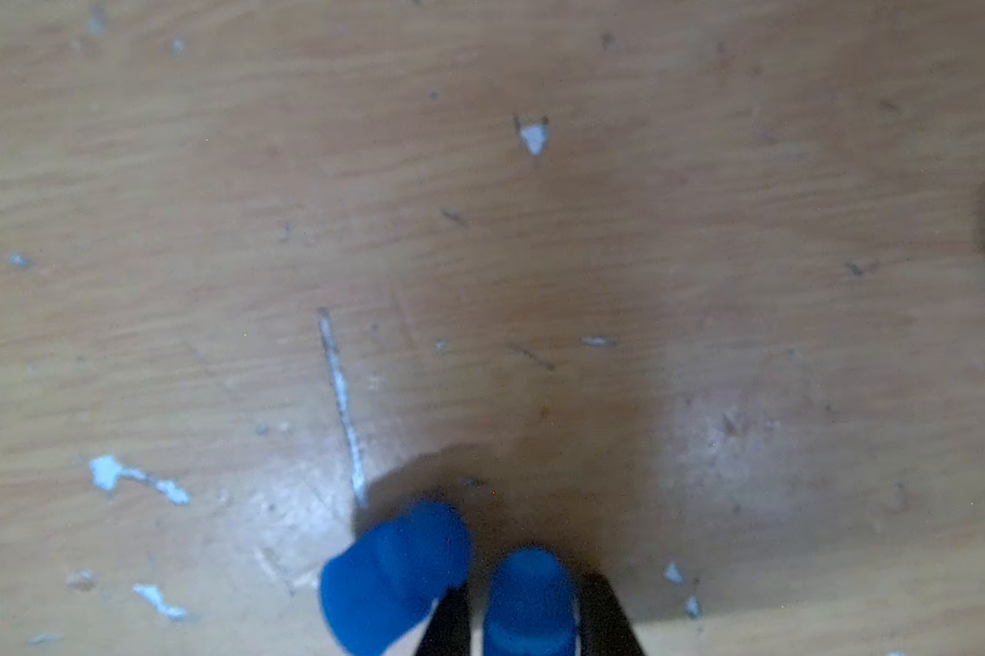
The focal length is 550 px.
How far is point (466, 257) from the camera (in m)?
0.078
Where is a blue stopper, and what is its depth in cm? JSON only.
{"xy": [526, 637], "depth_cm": 8.0}
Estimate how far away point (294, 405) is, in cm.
8.4
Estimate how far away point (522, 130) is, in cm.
7.4
